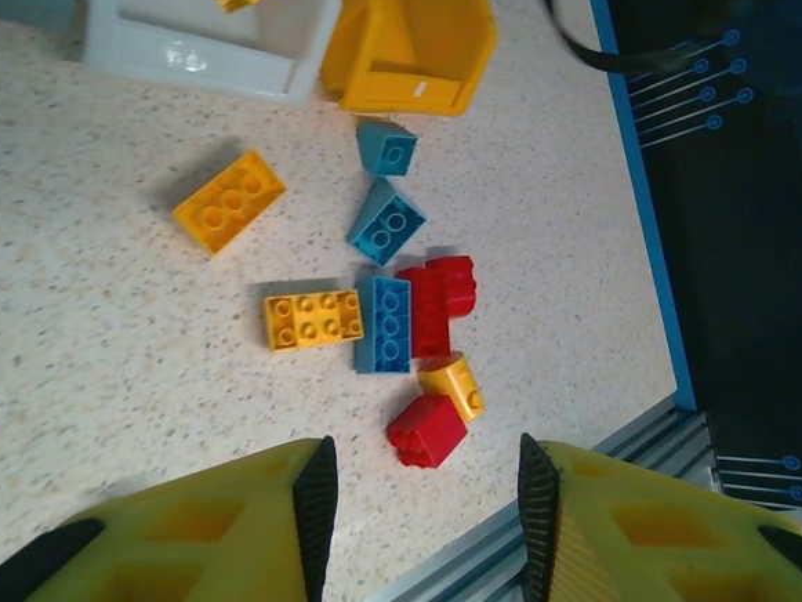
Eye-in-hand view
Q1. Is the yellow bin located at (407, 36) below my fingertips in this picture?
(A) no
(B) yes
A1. A

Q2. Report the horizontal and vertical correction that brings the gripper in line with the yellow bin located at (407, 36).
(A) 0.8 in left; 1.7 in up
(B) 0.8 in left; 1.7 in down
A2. A

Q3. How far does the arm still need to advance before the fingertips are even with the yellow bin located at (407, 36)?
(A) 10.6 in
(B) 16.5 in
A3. B

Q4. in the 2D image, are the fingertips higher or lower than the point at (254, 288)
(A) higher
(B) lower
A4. B

